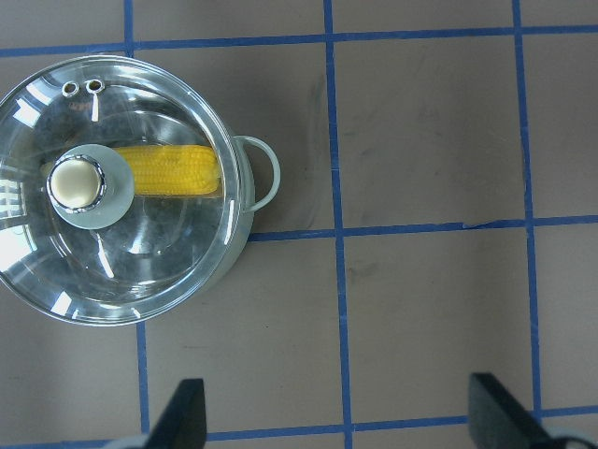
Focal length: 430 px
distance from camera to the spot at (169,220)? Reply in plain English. I'd estimate 18.6 inches.
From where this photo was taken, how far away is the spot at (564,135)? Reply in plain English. Roughly 20.8 inches from the viewpoint.
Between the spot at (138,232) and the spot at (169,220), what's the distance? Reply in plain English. My estimate is 1.5 inches.
